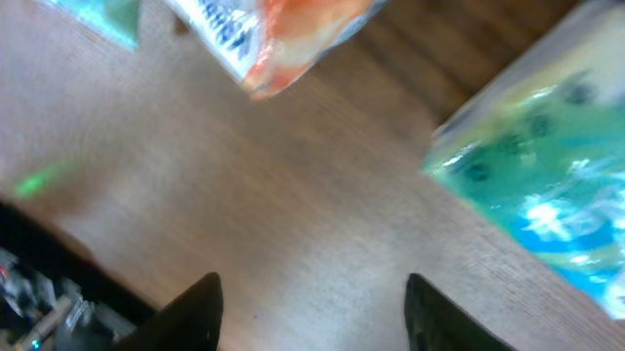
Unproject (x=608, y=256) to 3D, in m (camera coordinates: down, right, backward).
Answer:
(0.019, 0.069, -0.073)

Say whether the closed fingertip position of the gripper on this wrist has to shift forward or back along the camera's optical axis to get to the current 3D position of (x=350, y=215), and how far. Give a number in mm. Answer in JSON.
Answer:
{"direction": "forward", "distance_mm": 46}

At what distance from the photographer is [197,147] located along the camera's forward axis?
15.4 centimetres

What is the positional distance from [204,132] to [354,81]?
0.076 metres

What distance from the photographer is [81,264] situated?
1.021ft

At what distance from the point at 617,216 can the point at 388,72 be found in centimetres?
6.7

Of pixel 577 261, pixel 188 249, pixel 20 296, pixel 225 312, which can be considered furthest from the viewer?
pixel 20 296

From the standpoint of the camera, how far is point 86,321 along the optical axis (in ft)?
1.018

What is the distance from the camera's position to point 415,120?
0.105m

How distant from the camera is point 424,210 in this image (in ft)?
0.406

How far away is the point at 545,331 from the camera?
134 millimetres

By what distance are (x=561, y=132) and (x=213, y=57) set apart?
0.367ft

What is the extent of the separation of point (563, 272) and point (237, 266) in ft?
0.553

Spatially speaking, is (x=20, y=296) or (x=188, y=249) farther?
(x=20, y=296)

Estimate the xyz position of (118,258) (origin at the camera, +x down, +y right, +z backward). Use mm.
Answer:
(73, -165, -271)

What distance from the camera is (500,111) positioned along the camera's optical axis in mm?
70

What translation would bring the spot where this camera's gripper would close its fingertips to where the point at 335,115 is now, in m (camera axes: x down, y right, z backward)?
(-0.056, 0.010, -0.021)

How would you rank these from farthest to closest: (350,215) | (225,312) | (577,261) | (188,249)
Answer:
(225,312), (188,249), (350,215), (577,261)

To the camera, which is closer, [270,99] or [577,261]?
[577,261]

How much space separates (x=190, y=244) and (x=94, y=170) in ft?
0.259

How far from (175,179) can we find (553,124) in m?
0.168

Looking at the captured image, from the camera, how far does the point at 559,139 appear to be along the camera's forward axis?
0.065 meters

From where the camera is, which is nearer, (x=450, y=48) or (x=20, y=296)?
(x=450, y=48)

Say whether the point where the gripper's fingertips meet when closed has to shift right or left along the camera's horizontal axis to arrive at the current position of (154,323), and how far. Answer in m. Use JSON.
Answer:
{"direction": "left", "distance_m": 0.032}

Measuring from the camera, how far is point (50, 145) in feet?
0.689

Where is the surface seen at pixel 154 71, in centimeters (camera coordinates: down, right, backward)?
(-4.5, -6.8, -13.8)

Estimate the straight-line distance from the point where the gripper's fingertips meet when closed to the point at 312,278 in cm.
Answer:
8.6
